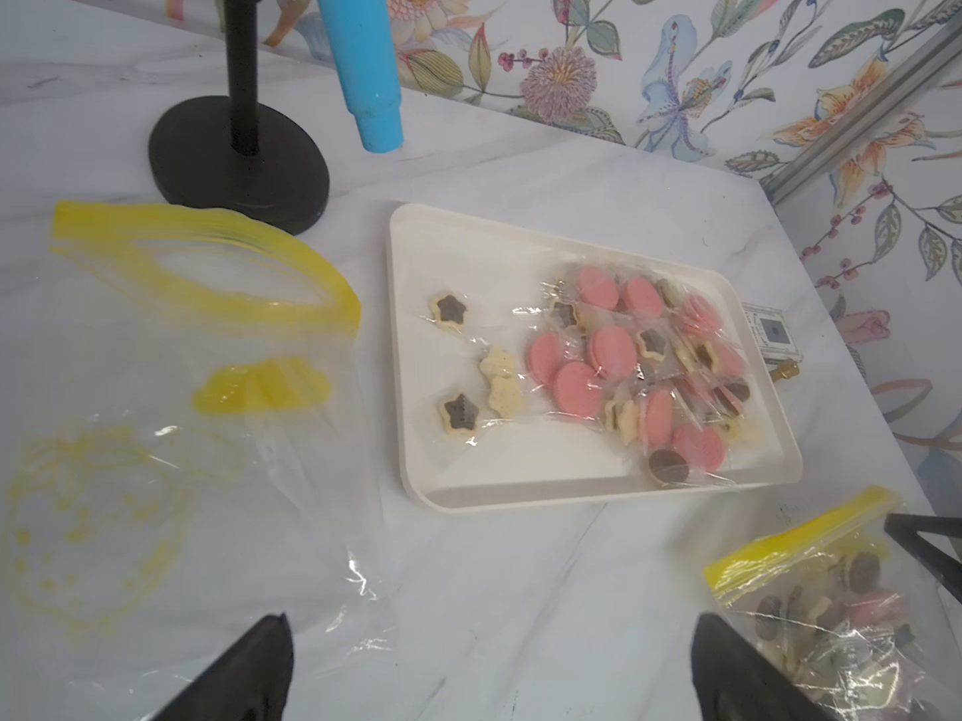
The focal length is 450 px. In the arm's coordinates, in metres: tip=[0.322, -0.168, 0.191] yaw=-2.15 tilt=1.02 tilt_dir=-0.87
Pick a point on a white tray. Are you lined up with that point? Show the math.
White tray: at (414, 290)
Spot straight below the gripper: (352, 643)
Gap right in the image ≈ 0.012 m
Gap up in the image ≈ 0.218 m
Image right, in the arm's axes = (cos(yaw), sin(yaw)) = (cos(-2.15), sin(-2.15)) = (-0.547, -0.837)
Image up, in the arm's axes = (-sin(yaw), cos(yaw)) = (0.837, -0.547)
Move = gap right * image right + gap up * image up = 0.012 * (-0.547, -0.837) + 0.218 * (0.837, -0.547) = (0.176, -0.129) m
New position = tip + move = (0.322, -0.168) + (0.176, -0.129) = (0.498, -0.297) m
Distance to move = sqrt(0.176^2 + (-0.129)^2) = 0.218 m
Lined up (within 0.02 m)? 0.218 >= 0.02, so no
